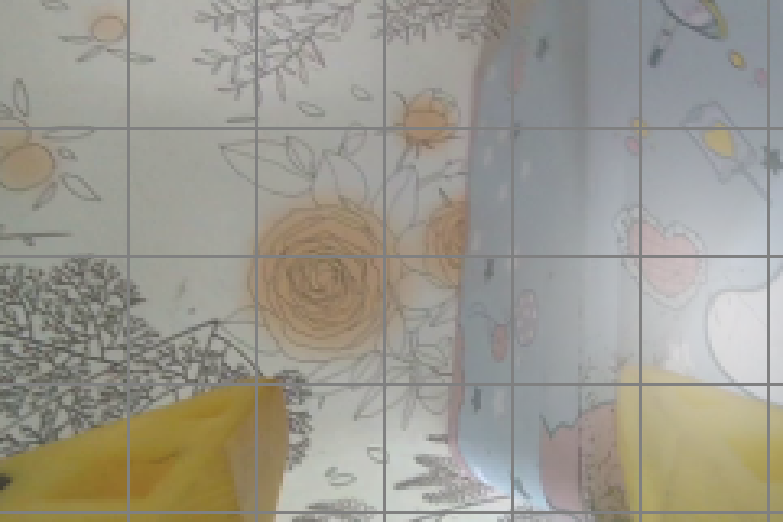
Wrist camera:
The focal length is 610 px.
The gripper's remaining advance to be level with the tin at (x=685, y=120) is 0.039 m.
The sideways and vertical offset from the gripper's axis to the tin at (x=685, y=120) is 0.044 m to the right and 0.032 m up.
